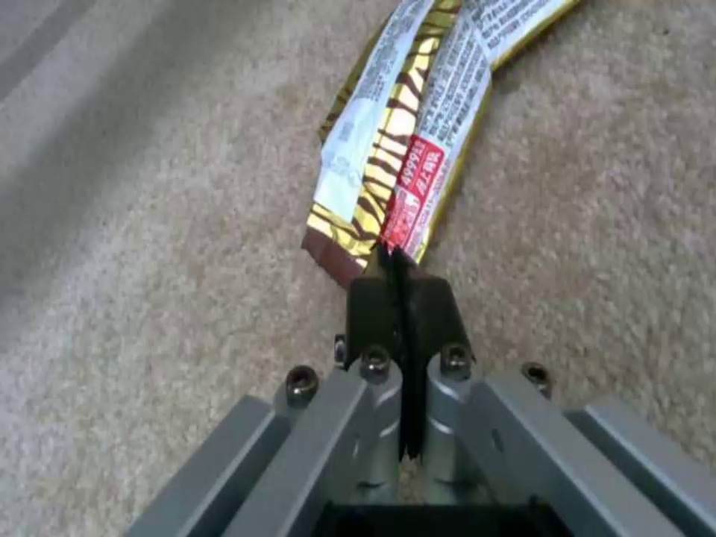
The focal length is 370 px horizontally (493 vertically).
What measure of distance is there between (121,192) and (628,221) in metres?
0.25

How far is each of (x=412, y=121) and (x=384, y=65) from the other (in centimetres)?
2.6

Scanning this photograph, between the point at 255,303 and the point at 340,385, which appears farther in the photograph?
the point at 255,303

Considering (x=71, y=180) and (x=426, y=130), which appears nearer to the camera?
(x=426, y=130)

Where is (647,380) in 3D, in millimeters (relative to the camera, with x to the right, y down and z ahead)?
(83, 24, 104)

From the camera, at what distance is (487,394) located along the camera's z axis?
7.9 centimetres

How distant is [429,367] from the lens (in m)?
0.09

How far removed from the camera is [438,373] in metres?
0.09

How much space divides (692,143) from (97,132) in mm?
313

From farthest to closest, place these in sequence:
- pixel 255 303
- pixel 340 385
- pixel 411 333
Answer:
pixel 255 303, pixel 411 333, pixel 340 385

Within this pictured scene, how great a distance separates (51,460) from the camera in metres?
0.16

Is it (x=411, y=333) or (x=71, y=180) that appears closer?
(x=411, y=333)

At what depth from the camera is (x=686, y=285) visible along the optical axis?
0.11 metres

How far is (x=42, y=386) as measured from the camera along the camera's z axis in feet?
0.58

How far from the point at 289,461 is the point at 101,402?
145 millimetres

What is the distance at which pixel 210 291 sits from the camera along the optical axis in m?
0.17

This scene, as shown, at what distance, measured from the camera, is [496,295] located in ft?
0.41

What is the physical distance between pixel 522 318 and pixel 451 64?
0.07 metres

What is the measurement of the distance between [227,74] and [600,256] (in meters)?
0.20

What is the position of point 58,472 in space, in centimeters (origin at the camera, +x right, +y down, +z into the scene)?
(-13.1, 6.6, 15.6)

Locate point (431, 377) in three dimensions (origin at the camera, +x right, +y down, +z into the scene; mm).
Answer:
(17, 20, 88)

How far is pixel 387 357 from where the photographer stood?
90 mm

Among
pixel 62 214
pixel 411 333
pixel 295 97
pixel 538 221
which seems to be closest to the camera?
pixel 411 333
